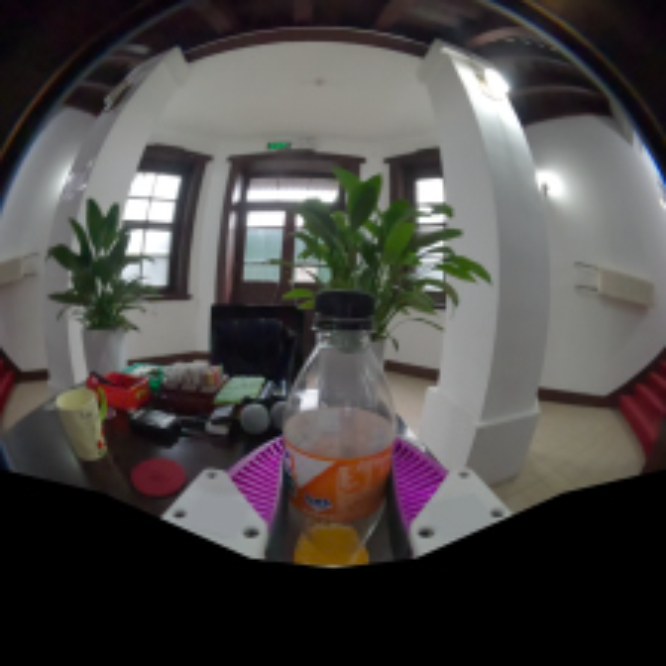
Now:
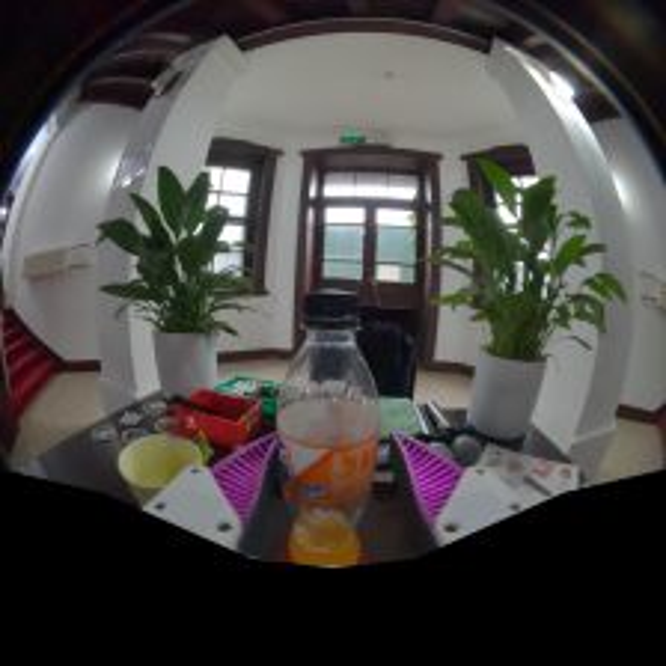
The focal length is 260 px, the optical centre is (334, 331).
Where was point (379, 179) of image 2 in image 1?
[301, 183]
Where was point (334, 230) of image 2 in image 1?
[255, 233]
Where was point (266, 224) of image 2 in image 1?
[191, 229]
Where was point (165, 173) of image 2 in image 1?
[91, 203]
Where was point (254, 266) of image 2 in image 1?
[178, 270]
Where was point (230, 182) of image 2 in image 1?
[161, 188]
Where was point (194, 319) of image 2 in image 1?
[108, 318]
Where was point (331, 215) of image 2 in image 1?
[253, 219]
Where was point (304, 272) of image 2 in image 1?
[225, 275]
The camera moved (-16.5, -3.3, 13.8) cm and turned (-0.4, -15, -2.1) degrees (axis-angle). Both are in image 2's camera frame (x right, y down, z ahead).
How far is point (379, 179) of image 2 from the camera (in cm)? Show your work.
In image 1: (301, 183)
Lens distortion: too large to triangulate
Depth by eye ≈ 333.0 cm
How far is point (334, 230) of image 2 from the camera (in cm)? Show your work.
In image 1: (255, 233)
Lens distortion: too large to triangulate
Depth by eye ≈ 355.9 cm
